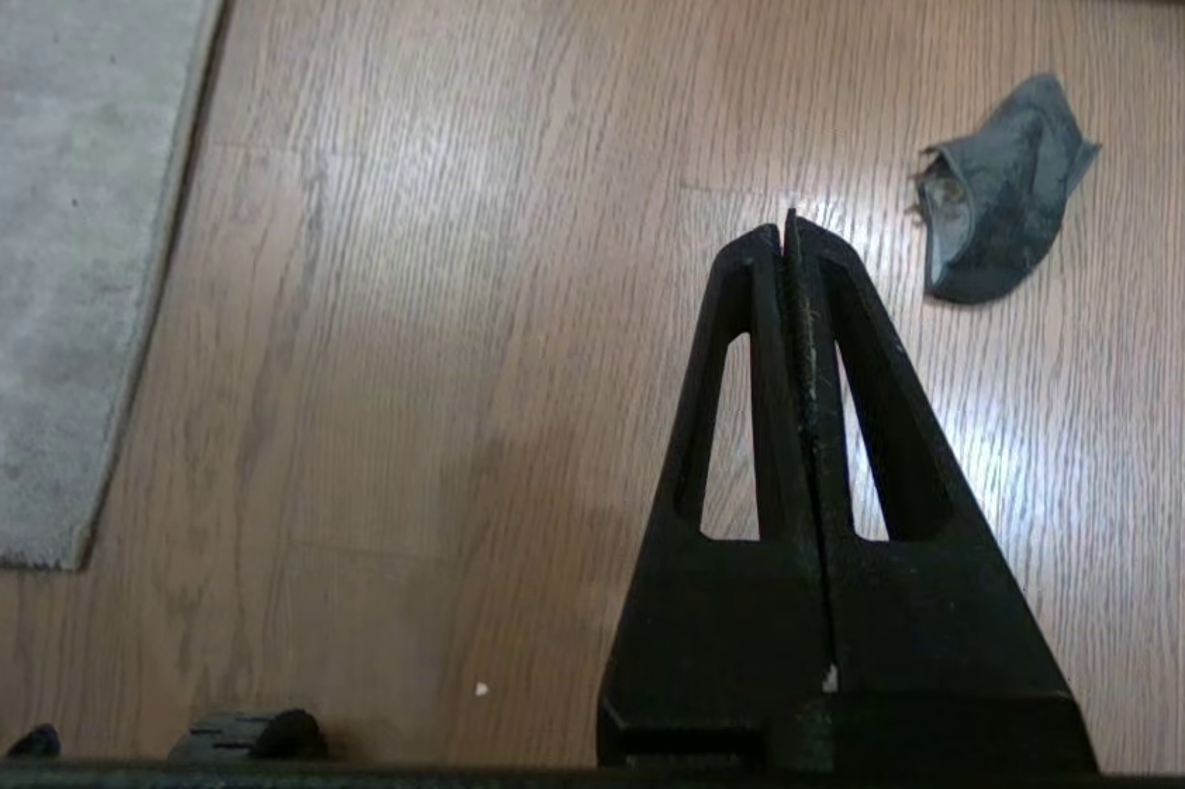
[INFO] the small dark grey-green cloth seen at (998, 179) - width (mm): 141
